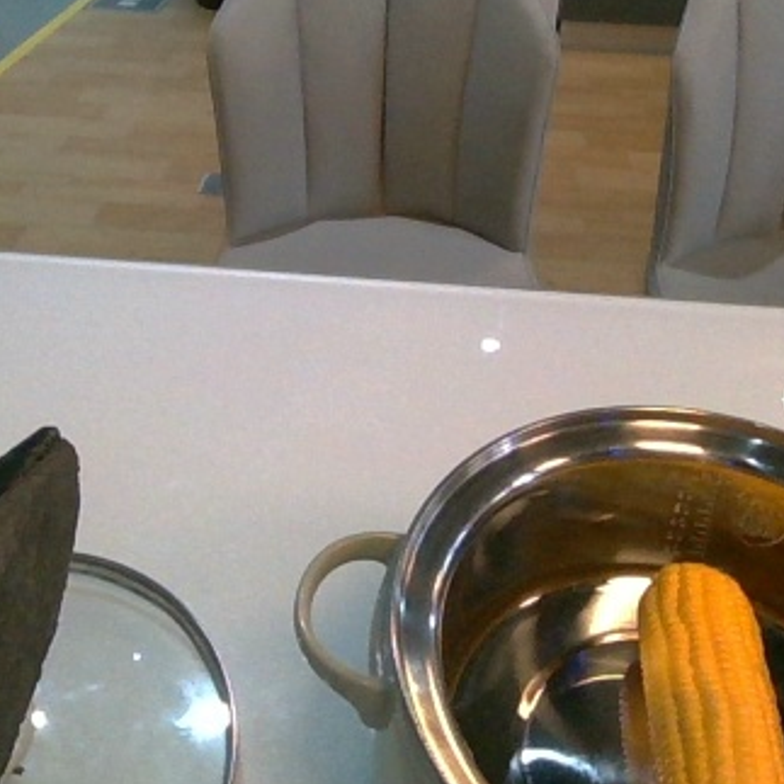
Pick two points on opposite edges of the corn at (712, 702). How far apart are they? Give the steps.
Real size ≈ 4.6 cm
Endpoints: (647, 715), (775, 691)
Size in pixels = √((775 - 647)² + (715 - 691)²) = 130 px
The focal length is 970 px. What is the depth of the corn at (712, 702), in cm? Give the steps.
Depth = focal length · real size / size in pixels = 970 · 4.6 / 130 = 34.3 cm
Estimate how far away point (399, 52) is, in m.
1.375
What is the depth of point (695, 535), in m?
0.441
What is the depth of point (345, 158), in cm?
145.2
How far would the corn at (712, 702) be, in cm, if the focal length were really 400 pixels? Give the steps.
Depth = focal length · real size / size in pixels = 400 · 4.6 / 130 = 14.2 cm
